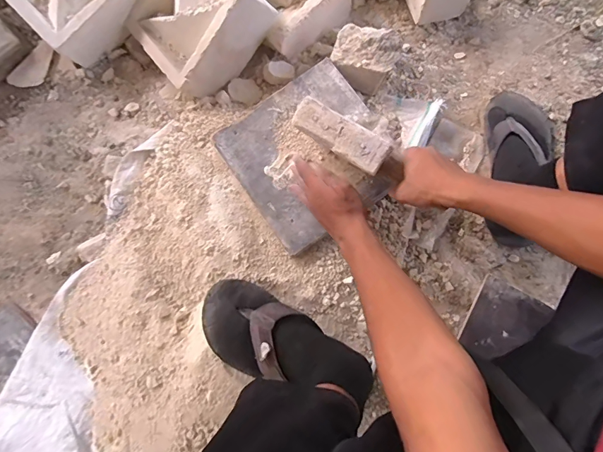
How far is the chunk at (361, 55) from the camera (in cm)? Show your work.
Opposite edges: (390, 29), (356, 90)
Actual size ≈ 12.4 cm
Apparent size = sqrt((390 - 356)^2 + (90 - 29)^2) = 70 px
Focal length ≈ 400 px
Distance = focal length * actual size / apparent size = 400 * 12.4 / 70 = 70.9 cm
